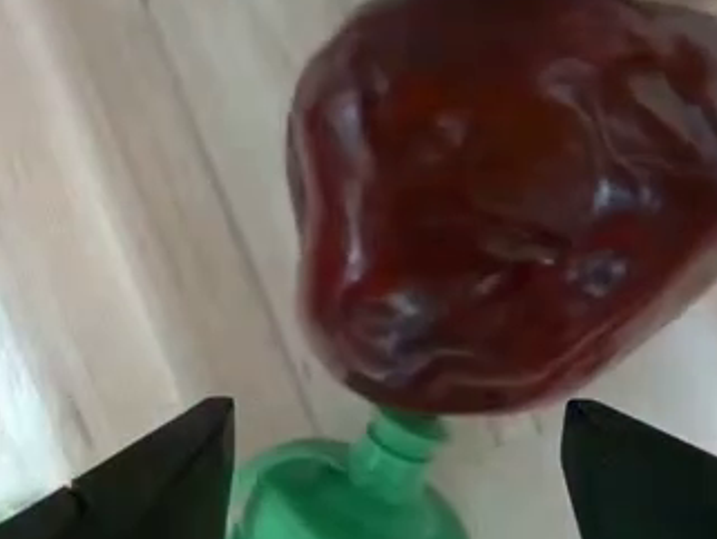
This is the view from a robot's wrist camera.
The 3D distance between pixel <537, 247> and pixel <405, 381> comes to 3.0 cm.
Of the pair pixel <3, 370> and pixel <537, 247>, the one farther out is pixel <3, 370>.
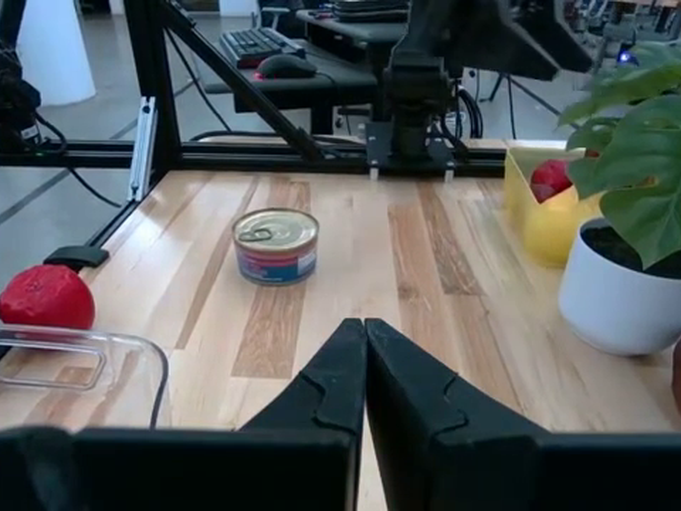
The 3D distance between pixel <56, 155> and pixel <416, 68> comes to 54.7 cm.
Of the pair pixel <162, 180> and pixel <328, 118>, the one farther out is pixel <328, 118>.
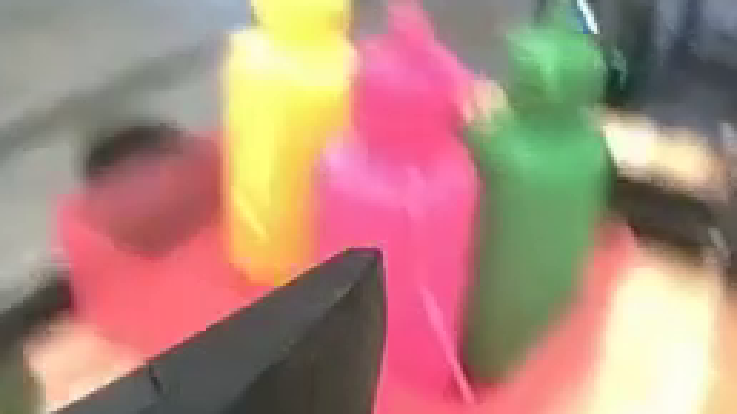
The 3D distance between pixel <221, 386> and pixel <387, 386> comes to 33.0 cm.
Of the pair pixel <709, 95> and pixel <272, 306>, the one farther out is pixel <709, 95>.
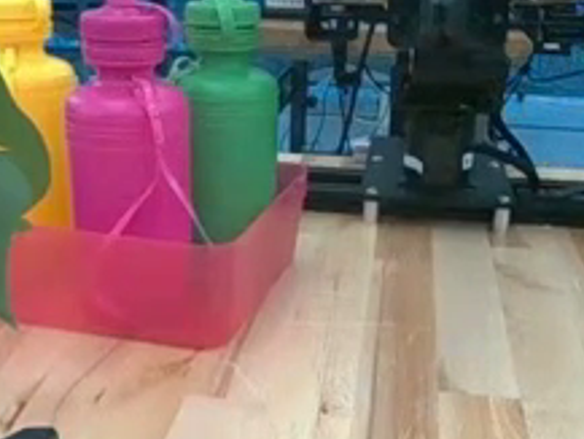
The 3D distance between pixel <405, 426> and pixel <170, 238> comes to 17.8 cm.
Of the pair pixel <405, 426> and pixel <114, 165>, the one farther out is pixel <114, 165>.
